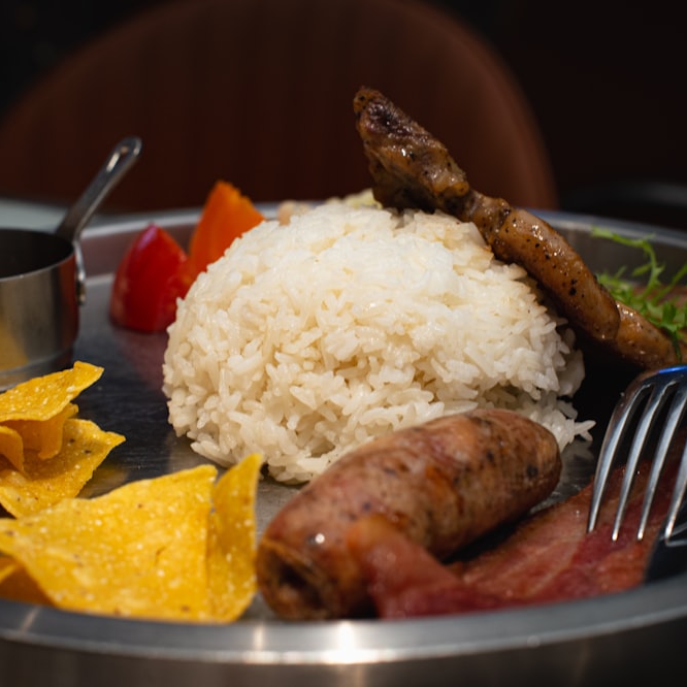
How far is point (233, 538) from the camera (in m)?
0.380
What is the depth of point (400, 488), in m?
0.380
